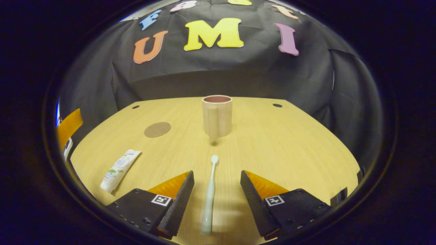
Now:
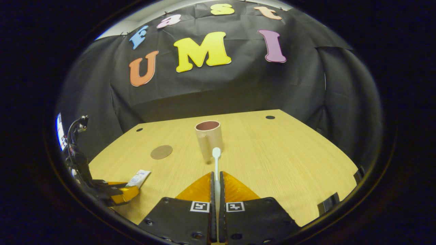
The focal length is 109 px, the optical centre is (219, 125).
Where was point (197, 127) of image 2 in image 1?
[205, 100]
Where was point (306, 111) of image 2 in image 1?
[312, 106]
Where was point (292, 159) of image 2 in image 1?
[305, 147]
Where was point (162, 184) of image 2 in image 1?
[155, 168]
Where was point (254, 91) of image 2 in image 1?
[263, 78]
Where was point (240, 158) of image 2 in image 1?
[250, 141]
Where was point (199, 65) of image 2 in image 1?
[209, 45]
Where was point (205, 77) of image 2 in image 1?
[214, 57]
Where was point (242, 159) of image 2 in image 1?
[252, 142]
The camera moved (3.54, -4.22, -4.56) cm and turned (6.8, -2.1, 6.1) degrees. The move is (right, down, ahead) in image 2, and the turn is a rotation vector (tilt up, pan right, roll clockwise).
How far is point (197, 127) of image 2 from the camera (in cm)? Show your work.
Same point in image 1: (205, 100)
Lens distortion: too large to triangulate
Depth by eye ~ 32.9 cm
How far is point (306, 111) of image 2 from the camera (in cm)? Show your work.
Same point in image 1: (312, 106)
Lens distortion: too large to triangulate
Depth by eye ~ 61.6 cm
